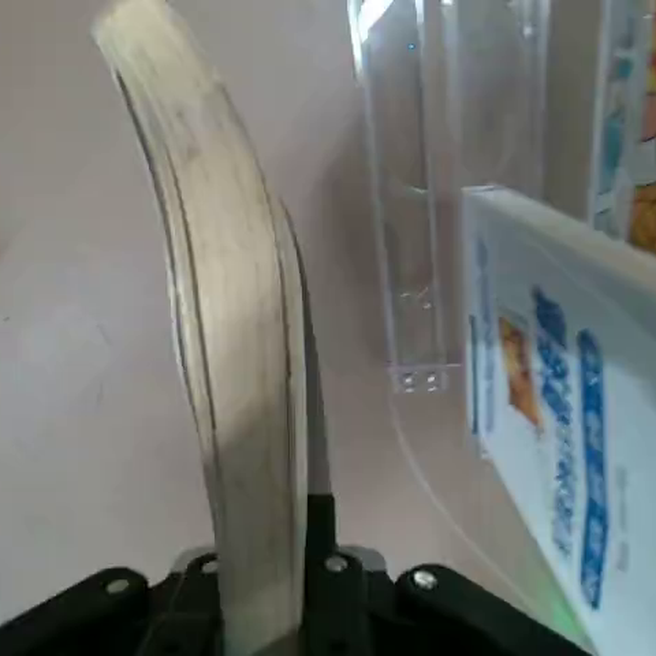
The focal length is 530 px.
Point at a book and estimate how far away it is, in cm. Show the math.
Location: (238, 324)
Edge pixels: (173, 334), (302, 307)
Size in the image = sqrt((302 - 173)**2 + (334 - 307)**2) = 132 px
Physical size ~ 2.5 cm
Distance = focal length * physical size / size in the image = 530 * 2.5 / 132 = 10.0 cm
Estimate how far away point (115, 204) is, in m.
0.427
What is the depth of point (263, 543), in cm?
9.9
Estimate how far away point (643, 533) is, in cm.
18.3
